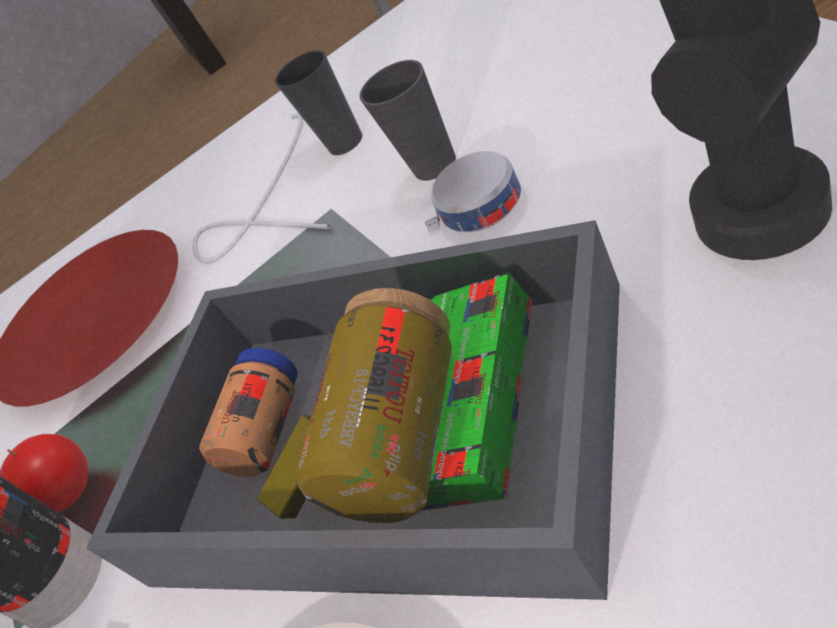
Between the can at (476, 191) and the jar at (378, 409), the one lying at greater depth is the can.
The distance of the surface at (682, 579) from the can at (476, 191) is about 40 centimeters.
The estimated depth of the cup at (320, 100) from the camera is 91 centimeters.
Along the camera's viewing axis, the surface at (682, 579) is 48 centimeters out.
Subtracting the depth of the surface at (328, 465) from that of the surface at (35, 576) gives 16 centimeters.
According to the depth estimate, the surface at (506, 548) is 46 centimeters from the camera.
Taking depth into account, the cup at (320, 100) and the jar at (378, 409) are 52 centimeters apart.
